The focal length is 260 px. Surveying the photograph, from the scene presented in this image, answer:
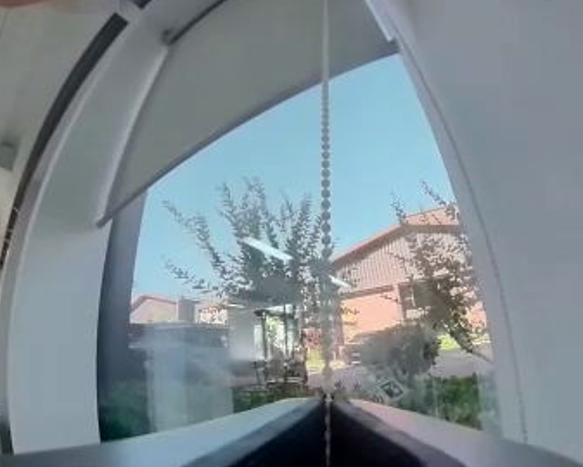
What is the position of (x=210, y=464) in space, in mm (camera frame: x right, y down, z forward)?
(-24, 59, 53)

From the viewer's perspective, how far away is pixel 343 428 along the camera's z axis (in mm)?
80

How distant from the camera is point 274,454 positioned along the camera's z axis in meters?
0.07

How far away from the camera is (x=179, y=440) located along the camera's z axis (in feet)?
0.21

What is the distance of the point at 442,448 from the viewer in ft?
0.17

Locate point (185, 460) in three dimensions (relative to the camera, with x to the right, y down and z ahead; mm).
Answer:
(-31, 59, 53)

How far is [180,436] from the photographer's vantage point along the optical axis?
67 mm

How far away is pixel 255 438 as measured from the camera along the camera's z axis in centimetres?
6.6

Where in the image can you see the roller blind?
(248, 64)

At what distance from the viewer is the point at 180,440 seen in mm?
65

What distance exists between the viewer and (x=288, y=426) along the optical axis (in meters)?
0.07
